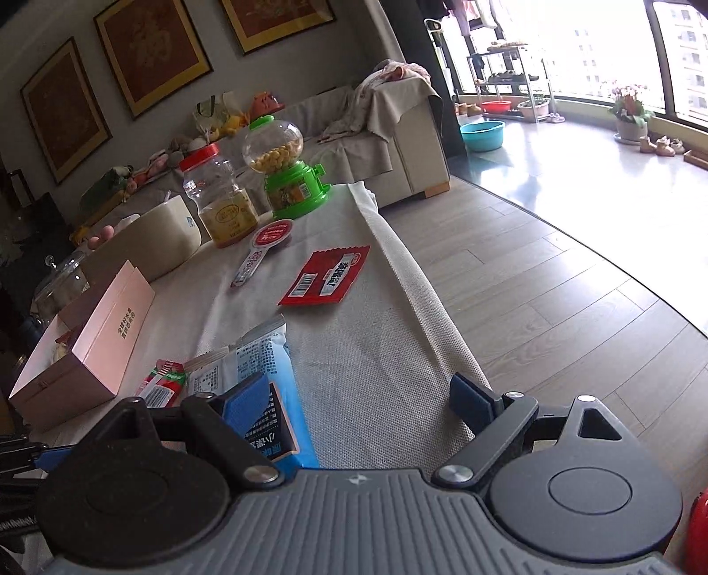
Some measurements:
depth at pixel column 570, row 97: 2.0 meters.
pixel column 290, row 86 z distance from camera: 1.8 meters.
pixel column 403, row 109 or pixel column 555, row 252 nearer camera: Pixel column 555, row 252.
pixel column 347, row 243 range from camera: 0.3 meters.
